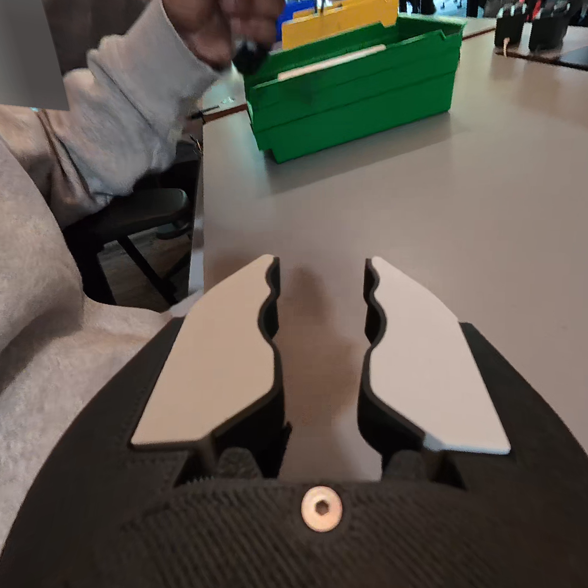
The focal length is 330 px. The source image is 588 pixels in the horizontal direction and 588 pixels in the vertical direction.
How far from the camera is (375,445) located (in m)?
0.077

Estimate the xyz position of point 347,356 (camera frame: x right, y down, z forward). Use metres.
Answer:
(0.038, 0.042, 0.223)

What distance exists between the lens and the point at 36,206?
28.5cm

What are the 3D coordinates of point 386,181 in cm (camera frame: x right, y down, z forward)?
(10.8, -12.8, 36.4)

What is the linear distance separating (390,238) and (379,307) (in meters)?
0.213

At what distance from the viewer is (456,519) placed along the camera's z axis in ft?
0.162

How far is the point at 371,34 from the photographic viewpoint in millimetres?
533

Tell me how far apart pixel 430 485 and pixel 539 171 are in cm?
36.6

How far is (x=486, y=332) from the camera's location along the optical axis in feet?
0.671

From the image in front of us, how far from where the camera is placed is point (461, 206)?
0.297 meters

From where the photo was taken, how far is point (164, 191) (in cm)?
44.7

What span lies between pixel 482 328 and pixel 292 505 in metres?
0.198

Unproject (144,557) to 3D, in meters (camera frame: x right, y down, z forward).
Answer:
(-0.020, 0.036, 0.049)

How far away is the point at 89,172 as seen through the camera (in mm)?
389

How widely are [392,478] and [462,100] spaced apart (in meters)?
0.576

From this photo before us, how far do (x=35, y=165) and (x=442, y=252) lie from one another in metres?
0.391

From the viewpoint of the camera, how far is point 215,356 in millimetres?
85

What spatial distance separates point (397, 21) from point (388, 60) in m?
0.226
